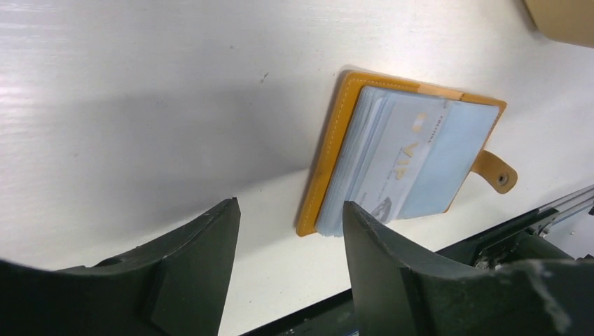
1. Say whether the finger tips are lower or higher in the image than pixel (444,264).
The finger tips are higher in the image.
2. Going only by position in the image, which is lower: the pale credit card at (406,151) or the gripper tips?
In the image, the gripper tips appear lower than the pale credit card at (406,151).
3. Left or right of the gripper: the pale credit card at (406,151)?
The pale credit card at (406,151) lies to the gripper's right.
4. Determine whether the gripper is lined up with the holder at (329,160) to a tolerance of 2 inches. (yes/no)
yes
